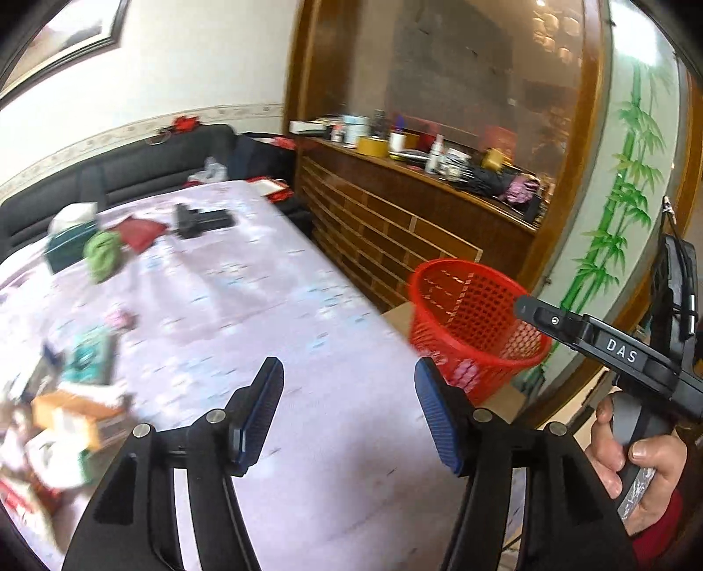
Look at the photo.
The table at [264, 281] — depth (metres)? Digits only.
0.347
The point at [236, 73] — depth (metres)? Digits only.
1.143
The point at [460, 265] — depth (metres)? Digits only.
0.388
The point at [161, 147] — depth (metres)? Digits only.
1.026
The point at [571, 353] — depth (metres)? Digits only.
0.537
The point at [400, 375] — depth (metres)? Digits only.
0.258
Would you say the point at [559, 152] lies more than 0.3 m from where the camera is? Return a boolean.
true
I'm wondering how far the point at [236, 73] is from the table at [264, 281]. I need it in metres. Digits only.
1.667
